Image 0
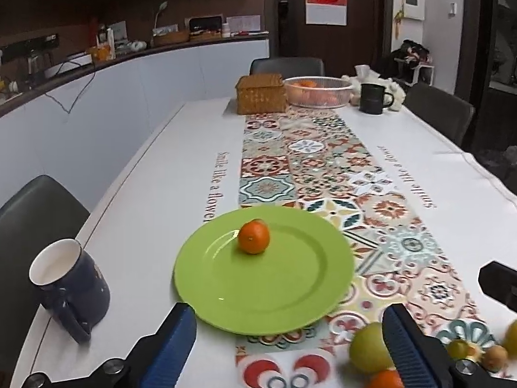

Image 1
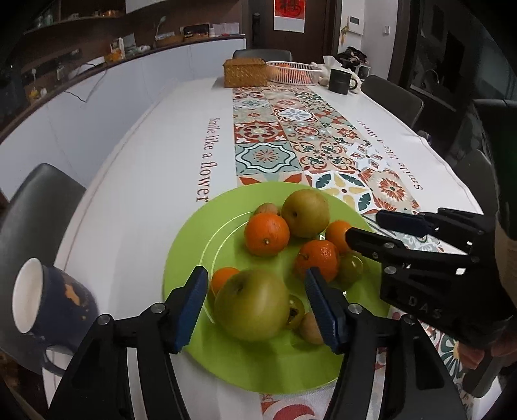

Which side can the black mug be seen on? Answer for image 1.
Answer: right
